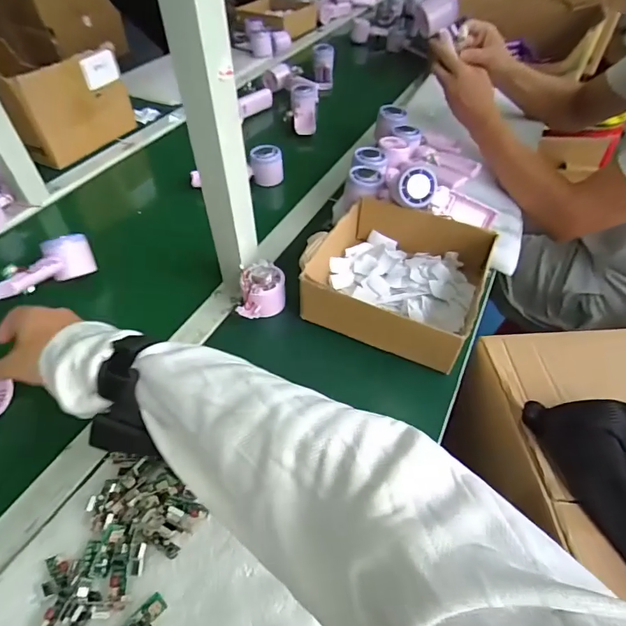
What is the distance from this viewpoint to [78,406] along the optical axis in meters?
0.326

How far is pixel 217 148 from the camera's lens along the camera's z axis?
0.431 metres

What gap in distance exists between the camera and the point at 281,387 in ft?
0.896

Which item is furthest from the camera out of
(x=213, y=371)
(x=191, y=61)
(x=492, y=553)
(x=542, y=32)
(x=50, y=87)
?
(x=542, y=32)

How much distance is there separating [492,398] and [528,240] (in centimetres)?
51.2

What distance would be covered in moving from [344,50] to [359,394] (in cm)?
118.8

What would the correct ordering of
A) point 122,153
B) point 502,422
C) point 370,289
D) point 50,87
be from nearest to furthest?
point 502,422 < point 370,289 < point 50,87 < point 122,153

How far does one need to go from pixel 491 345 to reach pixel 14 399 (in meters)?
0.565

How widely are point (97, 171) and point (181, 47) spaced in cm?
53.0

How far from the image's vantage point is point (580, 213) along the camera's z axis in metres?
0.608

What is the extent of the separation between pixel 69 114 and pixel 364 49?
89.8 cm

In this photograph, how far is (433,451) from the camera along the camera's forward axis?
23.6 centimetres

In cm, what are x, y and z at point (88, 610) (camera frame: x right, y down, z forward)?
(-17.1, 22.6, 31.7)

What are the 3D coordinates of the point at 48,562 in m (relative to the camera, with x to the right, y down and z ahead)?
(-0.216, 0.204, 0.340)

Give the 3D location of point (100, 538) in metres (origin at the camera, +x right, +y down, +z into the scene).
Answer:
(-0.177, 0.188, 0.347)

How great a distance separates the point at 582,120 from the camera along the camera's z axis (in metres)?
0.833

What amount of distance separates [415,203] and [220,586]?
0.490 metres

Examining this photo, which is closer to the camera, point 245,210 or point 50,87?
point 245,210

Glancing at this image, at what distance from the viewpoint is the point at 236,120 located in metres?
0.432

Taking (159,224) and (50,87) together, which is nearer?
(50,87)

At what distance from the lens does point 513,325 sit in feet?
3.266

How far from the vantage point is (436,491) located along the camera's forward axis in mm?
218
